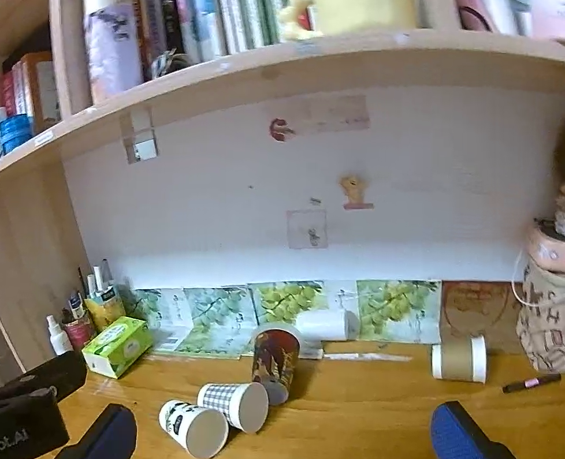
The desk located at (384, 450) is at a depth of 37 cm.
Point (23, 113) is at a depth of 50 cm.
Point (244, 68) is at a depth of 28 cm.
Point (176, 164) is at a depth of 65 cm.
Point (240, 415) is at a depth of 41 cm.
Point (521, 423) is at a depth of 35 cm.
